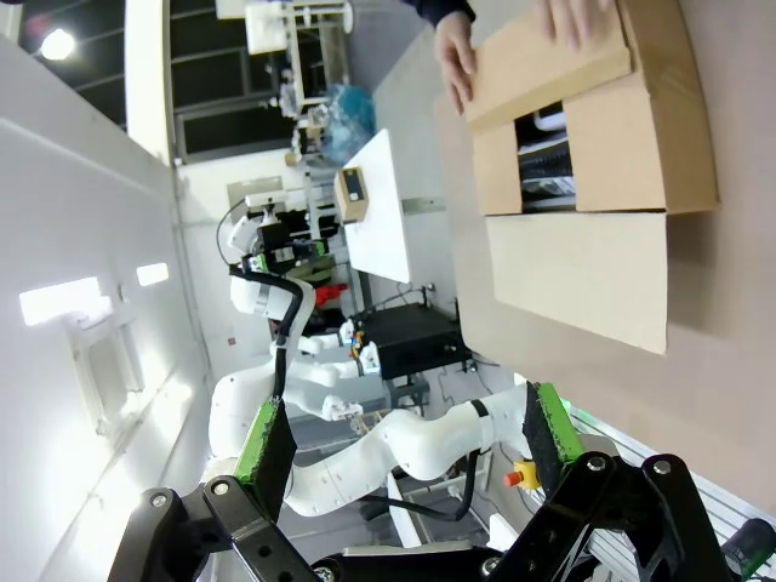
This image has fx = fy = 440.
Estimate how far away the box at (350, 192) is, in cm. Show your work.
Real size ≈ 24.9 cm
Edge pixels: (346, 168), (356, 221)
Apparent size = sqrt((356 - 346)^2 + (221 - 168)^2) = 54 px
Distance = focal length * real size / apparent size = 440 * 24.9 / 54 = 202.9 cm
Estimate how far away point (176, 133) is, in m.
4.979
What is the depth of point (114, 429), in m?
2.338
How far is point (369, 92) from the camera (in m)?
4.010
